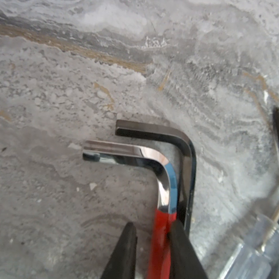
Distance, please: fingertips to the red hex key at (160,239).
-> 0.9 cm.
